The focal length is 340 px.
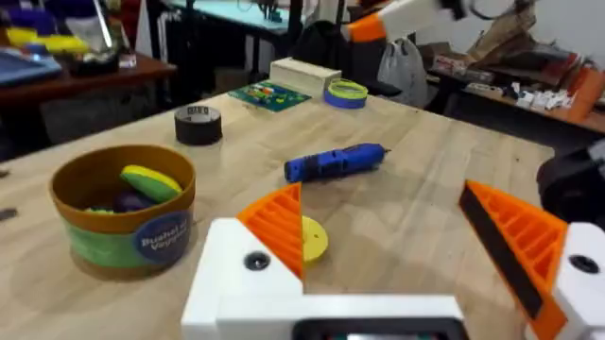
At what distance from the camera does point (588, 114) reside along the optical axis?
158.3 cm

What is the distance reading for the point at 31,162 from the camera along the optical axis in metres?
0.53

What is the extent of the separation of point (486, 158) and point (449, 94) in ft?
4.17

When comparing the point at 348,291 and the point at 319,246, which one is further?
the point at 319,246

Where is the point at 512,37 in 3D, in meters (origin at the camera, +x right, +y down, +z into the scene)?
(1.057, -0.677, 1.708)

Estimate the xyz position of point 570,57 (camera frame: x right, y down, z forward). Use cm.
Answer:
(133.0, -57.2, 169.1)

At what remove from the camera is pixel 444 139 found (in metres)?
0.81

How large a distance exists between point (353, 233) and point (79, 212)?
32.4cm

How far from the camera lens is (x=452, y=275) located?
0.43 metres

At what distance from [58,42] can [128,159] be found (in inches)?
52.96

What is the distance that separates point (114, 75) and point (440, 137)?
3.879ft

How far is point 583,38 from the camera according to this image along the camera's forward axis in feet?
5.70

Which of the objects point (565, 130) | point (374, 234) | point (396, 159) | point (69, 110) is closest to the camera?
point (374, 234)

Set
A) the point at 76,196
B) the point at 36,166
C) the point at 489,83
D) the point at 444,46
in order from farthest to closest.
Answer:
the point at 444,46, the point at 489,83, the point at 36,166, the point at 76,196

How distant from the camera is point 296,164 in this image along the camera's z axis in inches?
21.71

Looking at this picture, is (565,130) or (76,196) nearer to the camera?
(76,196)

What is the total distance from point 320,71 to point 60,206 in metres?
0.81

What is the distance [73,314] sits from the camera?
0.33m

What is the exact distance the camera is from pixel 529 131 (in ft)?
5.76

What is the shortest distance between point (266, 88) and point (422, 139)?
1.429 ft

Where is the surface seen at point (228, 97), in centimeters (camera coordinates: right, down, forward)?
(-18.3, -19.4, 88.0)

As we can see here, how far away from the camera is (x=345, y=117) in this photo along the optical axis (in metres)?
0.85
